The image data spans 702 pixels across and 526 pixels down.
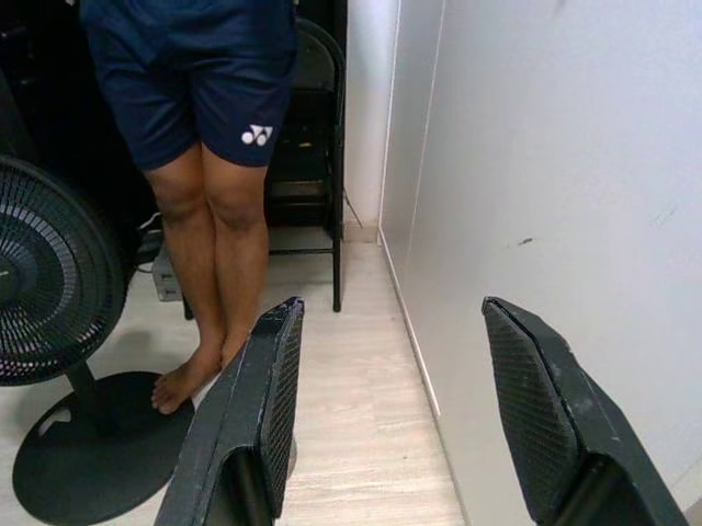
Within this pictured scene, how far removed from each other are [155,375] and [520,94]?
3.038ft

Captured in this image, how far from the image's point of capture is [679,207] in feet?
1.05

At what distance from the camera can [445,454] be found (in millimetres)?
873

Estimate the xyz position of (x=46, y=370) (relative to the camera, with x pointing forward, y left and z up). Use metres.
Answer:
(0.662, 0.449, -0.167)

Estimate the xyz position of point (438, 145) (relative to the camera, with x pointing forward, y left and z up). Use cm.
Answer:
(83.7, -16.4, 21.1)

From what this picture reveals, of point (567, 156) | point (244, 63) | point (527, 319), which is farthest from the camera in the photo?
point (244, 63)

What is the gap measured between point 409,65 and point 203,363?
810 mm

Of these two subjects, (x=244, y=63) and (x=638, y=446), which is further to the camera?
(x=244, y=63)

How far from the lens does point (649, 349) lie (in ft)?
1.16

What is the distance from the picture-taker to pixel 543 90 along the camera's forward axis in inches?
18.97

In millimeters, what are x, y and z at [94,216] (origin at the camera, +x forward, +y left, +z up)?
(586, 334, 55)

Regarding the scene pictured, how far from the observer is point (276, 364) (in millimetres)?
82

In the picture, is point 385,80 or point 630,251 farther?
point 385,80

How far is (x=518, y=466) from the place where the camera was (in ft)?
0.30

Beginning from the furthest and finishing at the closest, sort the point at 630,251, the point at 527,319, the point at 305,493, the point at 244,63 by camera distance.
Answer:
the point at 305,493 > the point at 244,63 > the point at 630,251 > the point at 527,319

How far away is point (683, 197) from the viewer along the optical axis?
0.32 m

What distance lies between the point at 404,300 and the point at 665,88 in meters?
0.86

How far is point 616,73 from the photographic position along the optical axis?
1.229 feet

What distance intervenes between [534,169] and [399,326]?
0.74 m

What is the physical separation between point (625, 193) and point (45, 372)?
77.1 cm

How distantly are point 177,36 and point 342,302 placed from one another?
2.579 feet

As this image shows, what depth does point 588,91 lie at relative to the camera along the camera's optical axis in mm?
410

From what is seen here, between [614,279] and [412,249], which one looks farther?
[412,249]
